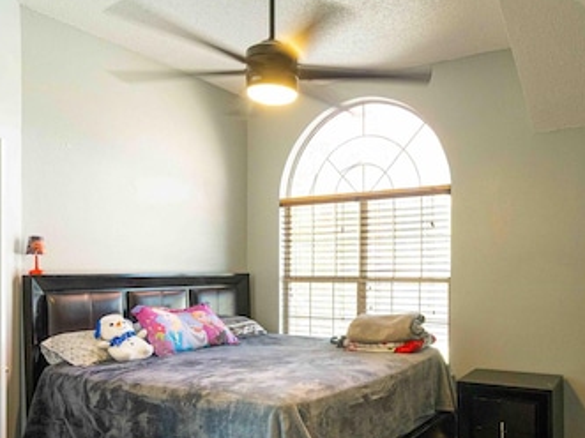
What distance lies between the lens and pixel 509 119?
3.53m

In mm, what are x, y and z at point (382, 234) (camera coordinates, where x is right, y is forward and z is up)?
(839, 4220, -142)

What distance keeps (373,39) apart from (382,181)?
121cm

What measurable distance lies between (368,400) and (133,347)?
1.65 metres

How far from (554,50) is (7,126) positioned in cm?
339

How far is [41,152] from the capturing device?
12.3 ft

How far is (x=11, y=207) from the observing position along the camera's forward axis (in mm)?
3470

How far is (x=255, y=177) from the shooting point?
5194 millimetres

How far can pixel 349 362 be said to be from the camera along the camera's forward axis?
3.06 m

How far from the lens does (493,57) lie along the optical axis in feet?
12.0

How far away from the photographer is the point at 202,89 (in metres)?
4.93

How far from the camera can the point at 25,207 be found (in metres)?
3.61

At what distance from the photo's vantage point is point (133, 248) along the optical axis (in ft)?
14.0

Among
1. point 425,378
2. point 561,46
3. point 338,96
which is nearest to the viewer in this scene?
point 561,46

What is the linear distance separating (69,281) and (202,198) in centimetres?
148

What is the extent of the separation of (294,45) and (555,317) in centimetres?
256

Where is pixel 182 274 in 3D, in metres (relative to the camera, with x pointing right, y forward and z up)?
(-0.92, 4.50, -0.52)

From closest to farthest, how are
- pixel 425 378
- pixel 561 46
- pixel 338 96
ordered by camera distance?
pixel 561 46
pixel 425 378
pixel 338 96

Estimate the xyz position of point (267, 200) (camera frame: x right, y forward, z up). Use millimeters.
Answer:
(-195, 5074, 167)

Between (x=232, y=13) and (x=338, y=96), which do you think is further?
(x=338, y=96)

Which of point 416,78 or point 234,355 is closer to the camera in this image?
point 416,78

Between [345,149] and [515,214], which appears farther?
[345,149]

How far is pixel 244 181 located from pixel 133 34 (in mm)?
1659
